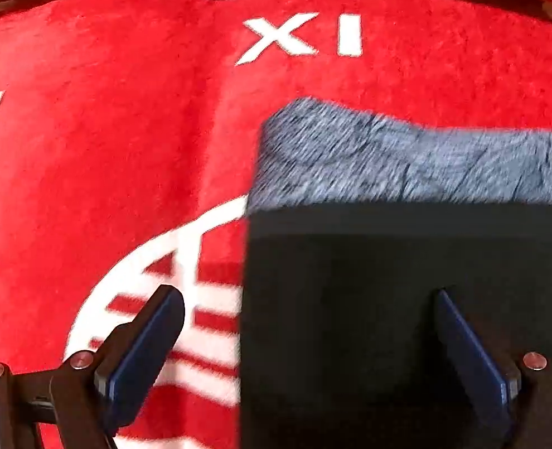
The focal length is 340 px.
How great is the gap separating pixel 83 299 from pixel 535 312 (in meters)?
0.244

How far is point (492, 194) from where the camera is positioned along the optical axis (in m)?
0.114

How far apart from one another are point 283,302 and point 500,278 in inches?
3.31

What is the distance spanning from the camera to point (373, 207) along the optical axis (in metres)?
0.113

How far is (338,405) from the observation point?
0.108 meters

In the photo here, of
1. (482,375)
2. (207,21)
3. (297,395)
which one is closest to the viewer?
(482,375)

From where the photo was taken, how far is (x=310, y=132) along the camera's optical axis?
0.125 metres

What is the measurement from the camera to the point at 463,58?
226 millimetres

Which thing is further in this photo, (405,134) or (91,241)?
(91,241)

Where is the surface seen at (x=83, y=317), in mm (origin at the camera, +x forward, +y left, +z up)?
(189, 123, -61)

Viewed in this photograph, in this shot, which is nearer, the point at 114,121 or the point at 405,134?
the point at 405,134

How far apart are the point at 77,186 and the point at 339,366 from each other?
7.87 inches

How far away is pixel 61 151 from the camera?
0.212 m

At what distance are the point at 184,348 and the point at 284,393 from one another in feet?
0.381

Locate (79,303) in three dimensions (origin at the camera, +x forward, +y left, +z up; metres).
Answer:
(0.191, 0.126, -0.053)

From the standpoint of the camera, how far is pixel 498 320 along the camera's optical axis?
0.362ft

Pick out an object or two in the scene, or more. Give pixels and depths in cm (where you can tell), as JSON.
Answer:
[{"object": "black pants", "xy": [360, 315], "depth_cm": 11.2}, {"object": "red blanket", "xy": [109, 158], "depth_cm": 21.8}, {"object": "gray patterned band", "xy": [461, 169]}]

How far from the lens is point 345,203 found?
0.373 feet
